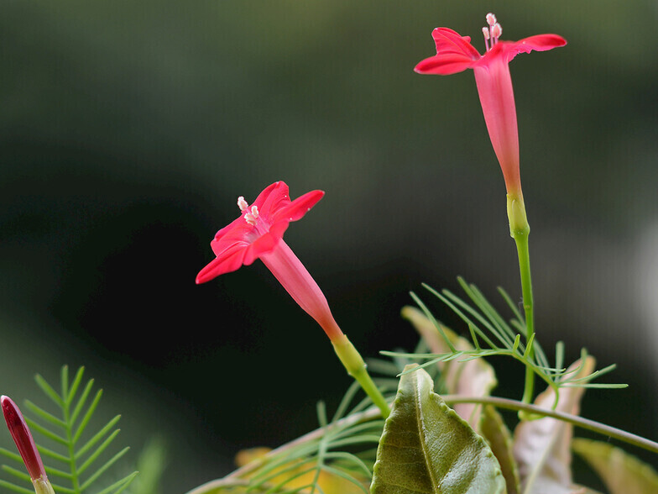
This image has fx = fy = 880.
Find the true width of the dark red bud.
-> 0.3 centimeters.
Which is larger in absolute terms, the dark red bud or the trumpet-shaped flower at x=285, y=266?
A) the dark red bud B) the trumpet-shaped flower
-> B
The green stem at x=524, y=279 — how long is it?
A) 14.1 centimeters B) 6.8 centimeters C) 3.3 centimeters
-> C
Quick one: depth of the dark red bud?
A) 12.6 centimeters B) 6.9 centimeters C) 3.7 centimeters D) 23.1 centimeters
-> A
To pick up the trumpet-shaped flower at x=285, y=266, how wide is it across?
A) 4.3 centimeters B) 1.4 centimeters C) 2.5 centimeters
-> C
